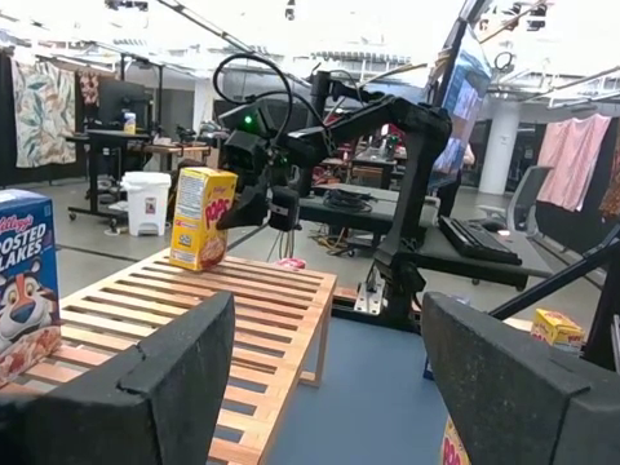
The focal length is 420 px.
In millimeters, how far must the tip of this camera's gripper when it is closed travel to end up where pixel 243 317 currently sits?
329

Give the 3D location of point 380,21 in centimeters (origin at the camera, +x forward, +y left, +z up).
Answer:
(506.2, -83.6, 253.6)

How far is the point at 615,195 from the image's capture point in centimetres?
432.1

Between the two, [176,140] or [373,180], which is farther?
[176,140]

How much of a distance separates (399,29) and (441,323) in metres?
5.617

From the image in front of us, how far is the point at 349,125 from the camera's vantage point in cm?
70.0

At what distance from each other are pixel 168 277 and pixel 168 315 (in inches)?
4.09

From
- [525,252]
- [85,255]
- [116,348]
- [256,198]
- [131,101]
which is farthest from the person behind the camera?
[131,101]

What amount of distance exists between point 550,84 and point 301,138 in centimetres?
544.6

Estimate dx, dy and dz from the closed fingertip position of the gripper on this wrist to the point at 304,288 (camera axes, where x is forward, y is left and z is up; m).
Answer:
(0.415, 0.013, -0.050)

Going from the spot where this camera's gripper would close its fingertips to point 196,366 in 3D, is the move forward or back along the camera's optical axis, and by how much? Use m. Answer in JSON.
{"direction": "back", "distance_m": 0.035}

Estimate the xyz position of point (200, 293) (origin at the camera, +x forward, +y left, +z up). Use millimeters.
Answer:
(463, 123, -69)

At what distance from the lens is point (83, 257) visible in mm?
3247

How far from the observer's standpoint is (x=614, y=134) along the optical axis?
4.679m

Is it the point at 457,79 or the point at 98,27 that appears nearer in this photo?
the point at 457,79

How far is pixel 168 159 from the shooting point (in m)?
4.857

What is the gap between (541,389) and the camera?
0.208ft

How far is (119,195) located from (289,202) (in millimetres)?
4583

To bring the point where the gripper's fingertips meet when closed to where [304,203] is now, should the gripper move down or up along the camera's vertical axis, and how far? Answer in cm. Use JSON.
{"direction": "up", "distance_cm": 11.1}

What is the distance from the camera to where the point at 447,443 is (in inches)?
16.00

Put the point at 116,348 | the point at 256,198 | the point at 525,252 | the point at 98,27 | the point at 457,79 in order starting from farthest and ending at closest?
1. the point at 98,27
2. the point at 525,252
3. the point at 457,79
4. the point at 256,198
5. the point at 116,348

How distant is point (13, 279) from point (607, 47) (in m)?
6.085

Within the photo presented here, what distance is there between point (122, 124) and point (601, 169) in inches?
203.86

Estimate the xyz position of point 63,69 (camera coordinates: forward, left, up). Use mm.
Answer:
(5356, 3257, 2160)

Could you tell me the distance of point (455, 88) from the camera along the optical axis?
1104 millimetres

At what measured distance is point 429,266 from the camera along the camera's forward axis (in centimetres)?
119.2

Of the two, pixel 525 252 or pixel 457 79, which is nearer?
pixel 457 79
